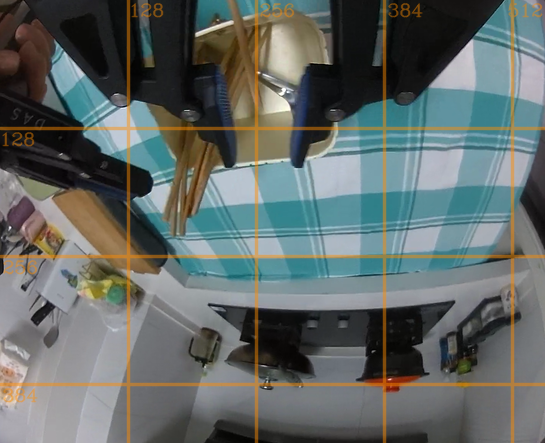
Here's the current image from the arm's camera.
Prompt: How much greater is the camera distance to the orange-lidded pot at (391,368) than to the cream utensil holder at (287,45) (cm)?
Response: 31.3 centimetres

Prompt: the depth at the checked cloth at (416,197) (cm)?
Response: 34.6 centimetres

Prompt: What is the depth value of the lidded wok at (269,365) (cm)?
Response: 60.4 centimetres

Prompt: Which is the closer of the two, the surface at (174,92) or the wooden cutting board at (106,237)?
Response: the surface at (174,92)

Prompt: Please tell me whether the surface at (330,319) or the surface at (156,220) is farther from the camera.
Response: the surface at (330,319)

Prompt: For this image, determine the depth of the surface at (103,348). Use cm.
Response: 65.0 centimetres

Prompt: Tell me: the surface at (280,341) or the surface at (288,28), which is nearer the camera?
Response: the surface at (288,28)

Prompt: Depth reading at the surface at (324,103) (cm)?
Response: 8.0 centimetres

